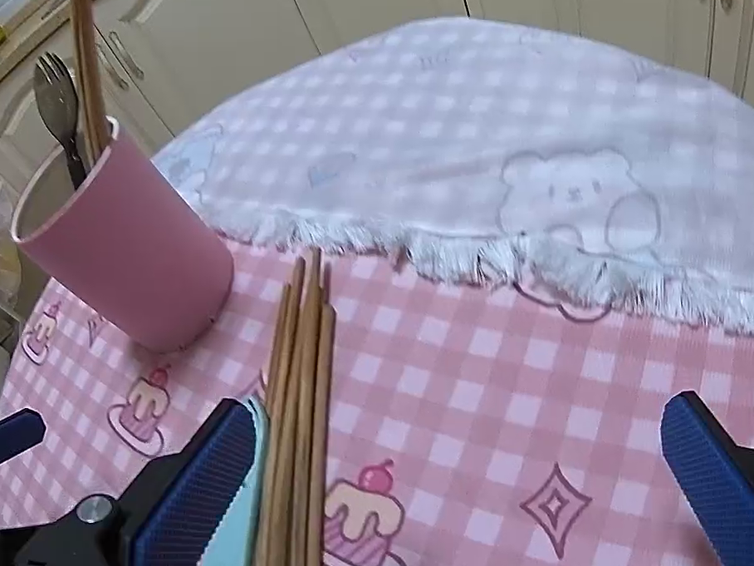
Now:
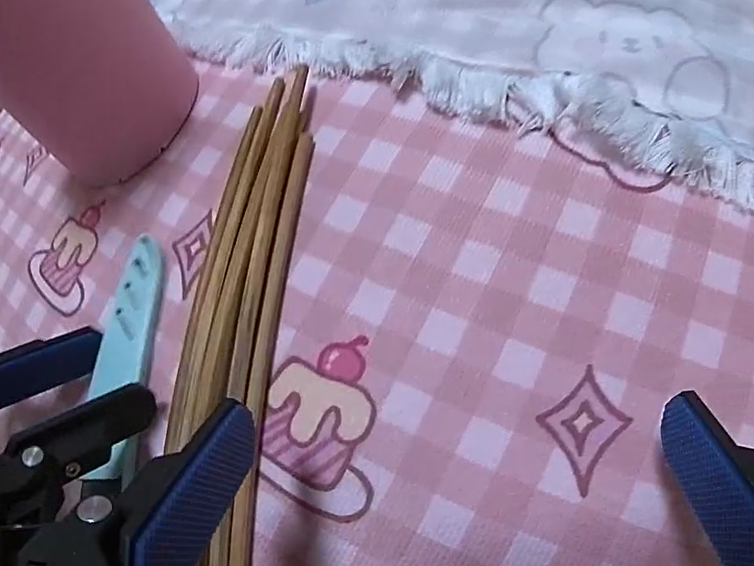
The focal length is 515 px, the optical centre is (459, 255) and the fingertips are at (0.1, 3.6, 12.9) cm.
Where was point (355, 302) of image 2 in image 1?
[381, 435]
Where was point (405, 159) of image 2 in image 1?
[406, 320]
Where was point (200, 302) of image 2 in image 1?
[265, 443]
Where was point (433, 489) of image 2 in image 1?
[450, 563]
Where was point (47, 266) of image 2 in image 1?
[126, 417]
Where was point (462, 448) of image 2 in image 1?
[468, 532]
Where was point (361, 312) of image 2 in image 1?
[386, 442]
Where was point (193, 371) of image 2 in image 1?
[267, 494]
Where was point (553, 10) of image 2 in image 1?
[511, 170]
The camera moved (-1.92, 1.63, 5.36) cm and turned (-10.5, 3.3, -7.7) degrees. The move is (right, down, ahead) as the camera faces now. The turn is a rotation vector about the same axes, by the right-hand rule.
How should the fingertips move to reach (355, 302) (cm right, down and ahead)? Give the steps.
Match in image 1: (381, 435)
Lens distortion: too large to triangulate
Estimated depth ≈ 15.5 cm
Right of the camera = (x - centre x) · depth / focal length = (355 - 459) · 15.5 / 515 = -3.1 cm
Down from the camera = (y - centre y) · depth / focal length = (302 - 255) · 15.5 / 515 = 1.4 cm
Offset = (right, down, depth) - fingertips = (-3.1, 1.4, 15.5) - (0.1, 3.6, 12.9) = (-3.2, -2.2, 2.6) cm
Between the fingers? no
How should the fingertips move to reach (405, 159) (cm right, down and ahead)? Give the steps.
Match in image 1: (406, 320)
Lens distortion: small
Without the rotation = (406, 320) rotated by (10.5, -3.3, 7.7) degrees = (374, 216)
Parallax in y = 216 - 159 = 57 px
Pixels from centre = 216 - 255 = -39 px
Depth = (focal length · move down - pixels from centre · move ahead) / parallax = (515 · 1.63 - (-39) · 5.36) / 57 = (839.45 - (-209.04)) / 57 = 1048.49 / 57 = 18.4 cm
Right of the camera = (x - centre x) · depth / focal length = (405 - 459) · 18.4 / 515 = -1.9 cm
Down from the camera = (y - centre y) · depth / focal length = (159 - 255) · 18.4 / 515 = -3.4 cm
Offset = (right, down, depth) - fingertips = (-1.9, -3.4, 18.4) - (0.1, 3.6, 12.9) = (-2.0, -7.0, 5.5) cm
Between the fingers? no
